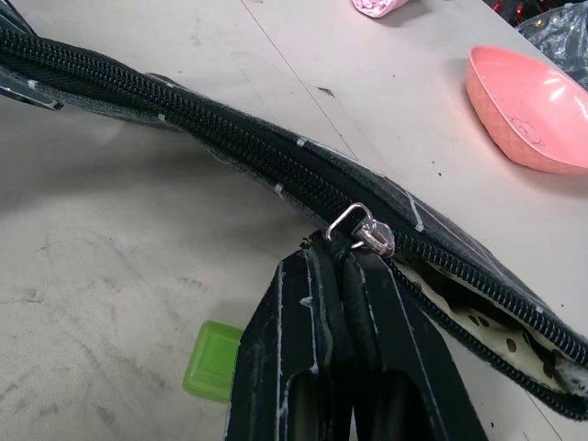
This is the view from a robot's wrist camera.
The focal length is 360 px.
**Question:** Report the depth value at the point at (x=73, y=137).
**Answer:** 17.5 cm

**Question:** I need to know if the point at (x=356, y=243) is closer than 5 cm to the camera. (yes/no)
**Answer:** no

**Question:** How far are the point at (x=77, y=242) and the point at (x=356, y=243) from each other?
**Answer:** 12.0 cm

